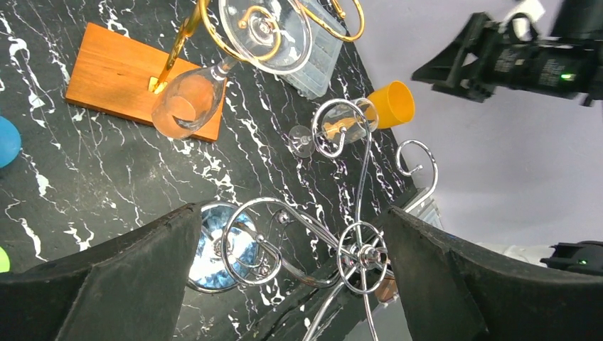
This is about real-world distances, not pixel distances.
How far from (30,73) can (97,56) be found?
3.27 inches

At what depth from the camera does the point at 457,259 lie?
0.273ft

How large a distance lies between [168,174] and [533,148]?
718 millimetres

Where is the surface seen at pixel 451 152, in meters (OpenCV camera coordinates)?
(0.392, -0.053, 0.768)

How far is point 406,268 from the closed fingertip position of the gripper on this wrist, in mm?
58

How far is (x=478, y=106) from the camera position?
678 mm

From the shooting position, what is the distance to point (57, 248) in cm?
38.7

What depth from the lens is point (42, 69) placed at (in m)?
0.41

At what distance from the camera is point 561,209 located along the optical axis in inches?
25.67

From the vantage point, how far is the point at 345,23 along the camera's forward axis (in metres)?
0.80

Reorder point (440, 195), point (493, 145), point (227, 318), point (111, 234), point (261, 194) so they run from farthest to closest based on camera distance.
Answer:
point (440, 195) → point (493, 145) → point (261, 194) → point (227, 318) → point (111, 234)

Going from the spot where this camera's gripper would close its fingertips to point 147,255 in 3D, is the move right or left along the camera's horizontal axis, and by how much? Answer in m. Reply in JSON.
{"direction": "left", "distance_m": 0.044}

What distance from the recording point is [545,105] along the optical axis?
59.3 cm

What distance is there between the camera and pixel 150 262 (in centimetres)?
9.8

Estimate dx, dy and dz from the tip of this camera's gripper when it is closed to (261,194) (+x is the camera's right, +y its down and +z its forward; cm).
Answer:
(-6.1, 2.1, 41.9)

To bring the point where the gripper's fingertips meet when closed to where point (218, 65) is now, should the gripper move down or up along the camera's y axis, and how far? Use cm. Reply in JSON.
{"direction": "up", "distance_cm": 10.8}

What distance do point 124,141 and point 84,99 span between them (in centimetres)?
7.4

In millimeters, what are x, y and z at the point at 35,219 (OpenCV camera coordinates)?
(-325, 57, 378)

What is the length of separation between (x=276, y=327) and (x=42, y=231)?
0.39m

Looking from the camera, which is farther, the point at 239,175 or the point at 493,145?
the point at 493,145

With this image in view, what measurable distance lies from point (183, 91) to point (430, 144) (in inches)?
27.11

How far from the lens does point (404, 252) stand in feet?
0.40

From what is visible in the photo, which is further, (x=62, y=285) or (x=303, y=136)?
(x=303, y=136)

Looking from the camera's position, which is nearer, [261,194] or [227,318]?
[227,318]

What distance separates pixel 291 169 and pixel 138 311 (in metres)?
0.53

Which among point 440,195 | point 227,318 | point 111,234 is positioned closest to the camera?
point 111,234

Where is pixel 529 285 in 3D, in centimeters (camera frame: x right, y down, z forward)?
(4.4, 2.1, 5.7)
